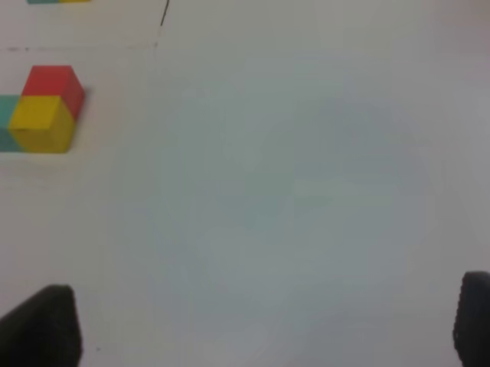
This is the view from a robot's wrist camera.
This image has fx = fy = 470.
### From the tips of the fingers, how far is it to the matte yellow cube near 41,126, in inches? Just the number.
14.6

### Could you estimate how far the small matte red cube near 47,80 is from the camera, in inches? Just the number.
18.1

